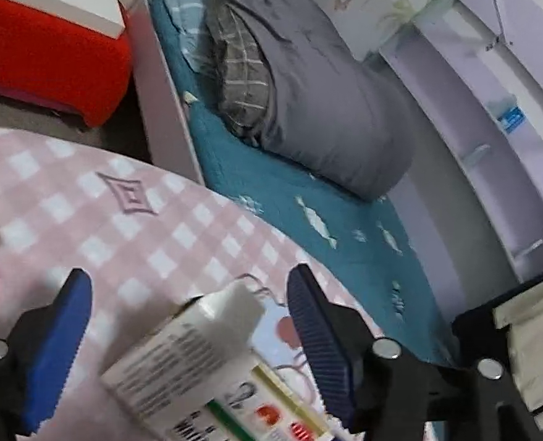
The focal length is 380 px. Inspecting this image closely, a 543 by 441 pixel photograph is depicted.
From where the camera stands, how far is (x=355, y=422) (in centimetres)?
7.3

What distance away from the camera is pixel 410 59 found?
5.444ft

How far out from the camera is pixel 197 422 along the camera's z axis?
11.7cm

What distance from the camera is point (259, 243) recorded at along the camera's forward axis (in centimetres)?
23.0

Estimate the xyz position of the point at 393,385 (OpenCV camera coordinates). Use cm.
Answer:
(2.7, 3.5, 7.2)

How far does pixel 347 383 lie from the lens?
7.9 centimetres

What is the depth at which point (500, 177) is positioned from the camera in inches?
54.20

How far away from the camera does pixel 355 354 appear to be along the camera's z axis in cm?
8.5

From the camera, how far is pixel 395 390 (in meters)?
0.07

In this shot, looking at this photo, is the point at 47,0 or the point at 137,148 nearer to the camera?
the point at 47,0

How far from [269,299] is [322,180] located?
100.2cm

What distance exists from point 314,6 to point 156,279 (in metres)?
1.34

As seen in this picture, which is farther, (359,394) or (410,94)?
(410,94)

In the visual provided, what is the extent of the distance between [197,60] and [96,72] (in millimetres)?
281

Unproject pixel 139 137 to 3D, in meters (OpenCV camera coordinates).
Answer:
(-0.373, -0.236, 1.019)

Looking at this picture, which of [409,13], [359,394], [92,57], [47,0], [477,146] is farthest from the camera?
[409,13]

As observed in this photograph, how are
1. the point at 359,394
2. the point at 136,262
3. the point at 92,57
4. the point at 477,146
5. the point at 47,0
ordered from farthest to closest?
the point at 477,146, the point at 92,57, the point at 47,0, the point at 136,262, the point at 359,394

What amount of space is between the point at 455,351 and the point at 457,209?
1.963ft

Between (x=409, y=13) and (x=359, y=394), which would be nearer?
(x=359, y=394)

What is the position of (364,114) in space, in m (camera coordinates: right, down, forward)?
(0.269, -0.287, 1.024)

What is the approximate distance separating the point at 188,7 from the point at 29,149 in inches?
40.66

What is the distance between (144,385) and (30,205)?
8.0 centimetres

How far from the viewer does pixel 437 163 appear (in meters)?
1.57
